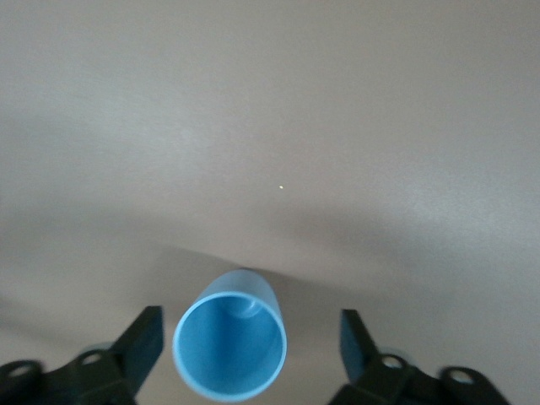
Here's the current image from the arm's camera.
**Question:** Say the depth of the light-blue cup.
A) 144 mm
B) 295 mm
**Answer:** B

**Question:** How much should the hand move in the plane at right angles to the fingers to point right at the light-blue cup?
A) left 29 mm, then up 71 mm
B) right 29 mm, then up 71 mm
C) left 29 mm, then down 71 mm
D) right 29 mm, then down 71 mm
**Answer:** C

